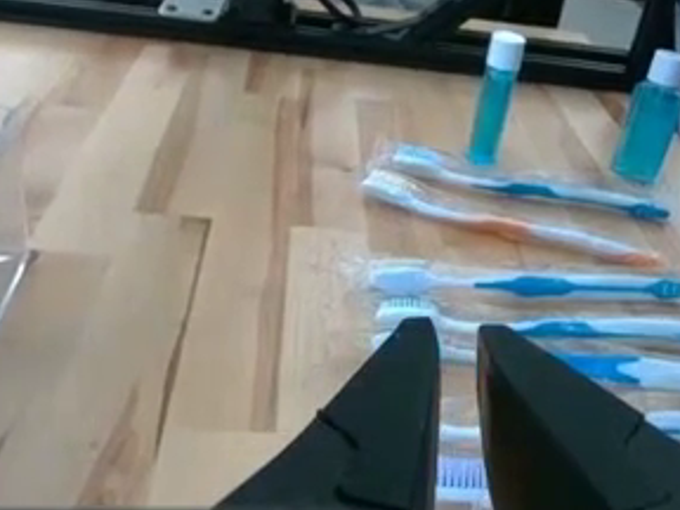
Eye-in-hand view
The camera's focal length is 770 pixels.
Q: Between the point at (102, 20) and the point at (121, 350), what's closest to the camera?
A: the point at (121, 350)
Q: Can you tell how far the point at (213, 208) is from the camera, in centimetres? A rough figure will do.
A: roughly 45 cm
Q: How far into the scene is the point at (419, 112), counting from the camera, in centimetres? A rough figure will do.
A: roughly 60 cm
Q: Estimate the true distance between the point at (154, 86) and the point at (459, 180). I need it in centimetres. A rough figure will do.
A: roughly 25 cm
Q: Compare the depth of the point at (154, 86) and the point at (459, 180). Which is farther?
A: the point at (154, 86)
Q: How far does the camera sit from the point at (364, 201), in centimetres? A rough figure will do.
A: roughly 47 cm
